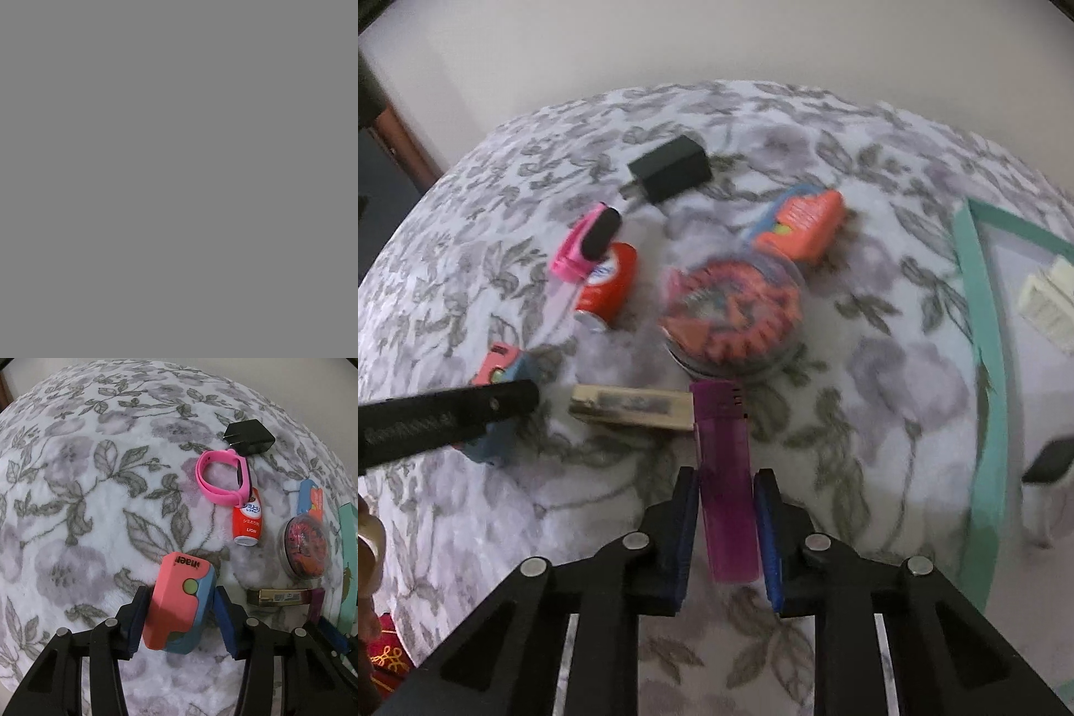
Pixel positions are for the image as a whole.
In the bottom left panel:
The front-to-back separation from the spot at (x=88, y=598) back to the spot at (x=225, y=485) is 48mm.
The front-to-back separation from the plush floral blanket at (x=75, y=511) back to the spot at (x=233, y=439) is 40mm.
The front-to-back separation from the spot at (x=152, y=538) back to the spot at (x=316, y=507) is 21mm.
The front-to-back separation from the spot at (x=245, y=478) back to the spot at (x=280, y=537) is 29mm.
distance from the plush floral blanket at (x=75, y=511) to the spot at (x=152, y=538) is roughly 76mm
